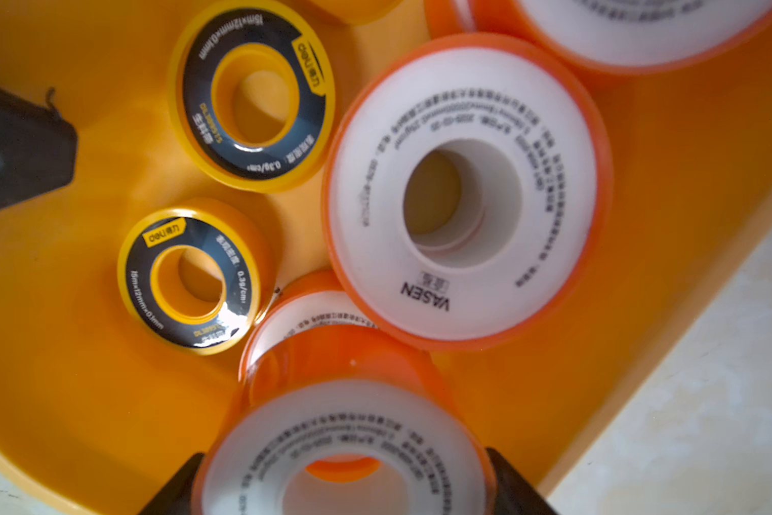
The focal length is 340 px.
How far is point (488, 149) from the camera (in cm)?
8.9
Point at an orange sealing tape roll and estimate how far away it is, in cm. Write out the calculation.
Position in the image: (480, 102)
Opposite edges: (380, 78), (554, 306)
Apparent size = √((554 − 380)² + (306 − 78)²) = 287 px
Physical size ≈ 7.3 cm
Distance = focal length × physical size ÷ apparent size = 340 × 7.3 ÷ 287 = 8.6 cm
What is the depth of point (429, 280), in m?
0.094
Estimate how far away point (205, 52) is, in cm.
11.3
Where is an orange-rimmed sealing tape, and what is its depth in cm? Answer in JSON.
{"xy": [624, 32], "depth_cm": 7.8}
